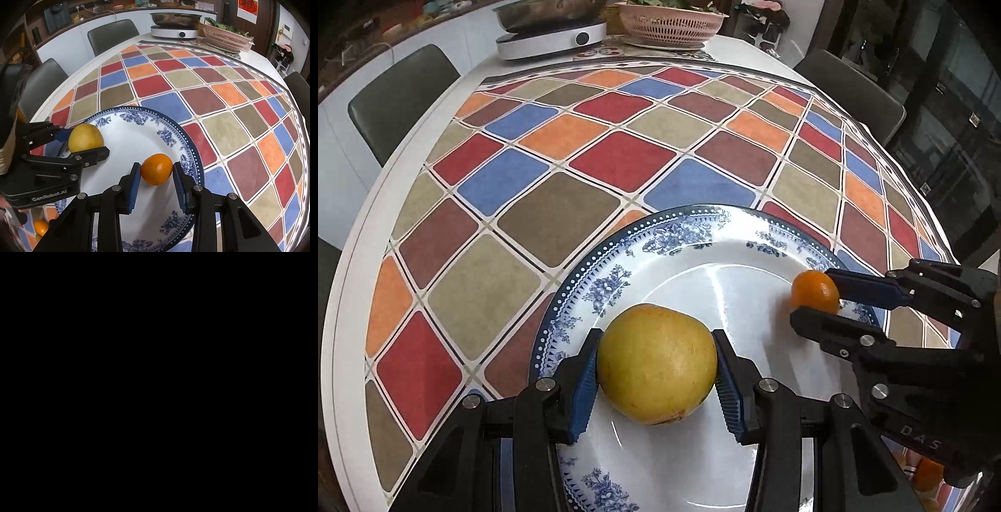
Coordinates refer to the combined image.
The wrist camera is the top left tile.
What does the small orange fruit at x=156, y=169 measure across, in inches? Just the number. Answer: 1.3
